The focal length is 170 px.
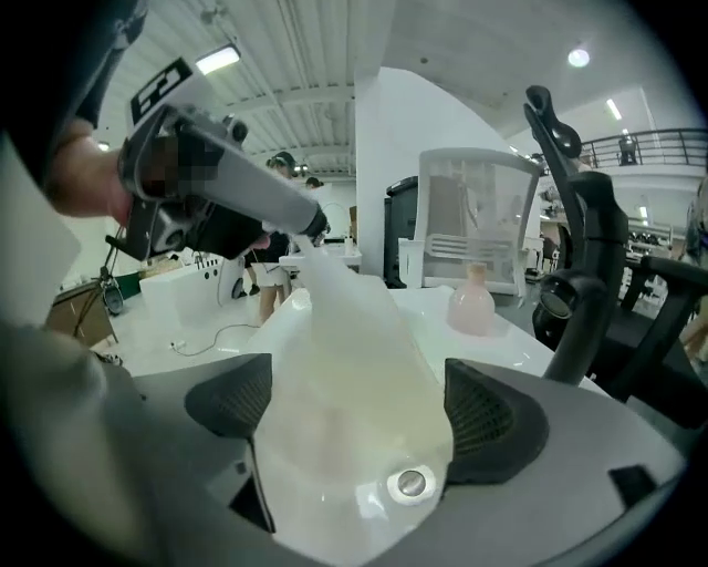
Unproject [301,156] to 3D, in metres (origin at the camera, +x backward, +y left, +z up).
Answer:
(-3.170, 1.179, 2.738)

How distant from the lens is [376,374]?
7.33 inches

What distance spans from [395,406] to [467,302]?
0.19 metres

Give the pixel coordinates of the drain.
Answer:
(412, 483)

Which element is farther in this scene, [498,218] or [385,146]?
[385,146]

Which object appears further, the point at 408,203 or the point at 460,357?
the point at 408,203

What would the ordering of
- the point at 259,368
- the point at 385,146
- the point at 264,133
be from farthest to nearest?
the point at 264,133 → the point at 385,146 → the point at 259,368

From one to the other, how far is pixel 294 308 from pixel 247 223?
0.23 metres

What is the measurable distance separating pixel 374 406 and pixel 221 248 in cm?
21.0

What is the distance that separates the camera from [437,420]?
122mm

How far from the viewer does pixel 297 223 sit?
9.1 centimetres

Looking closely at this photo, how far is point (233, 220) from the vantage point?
4.55 inches

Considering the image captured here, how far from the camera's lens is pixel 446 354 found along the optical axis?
0.660 feet

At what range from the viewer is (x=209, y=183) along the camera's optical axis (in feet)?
0.22

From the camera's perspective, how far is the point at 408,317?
0.31 meters

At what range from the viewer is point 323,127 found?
7.996ft

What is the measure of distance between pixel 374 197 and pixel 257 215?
1.62m

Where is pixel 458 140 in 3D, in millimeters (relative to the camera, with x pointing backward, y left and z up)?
(-1837, -1557, 2085)

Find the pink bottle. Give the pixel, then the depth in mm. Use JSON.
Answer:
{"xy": [472, 301], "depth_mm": 231}
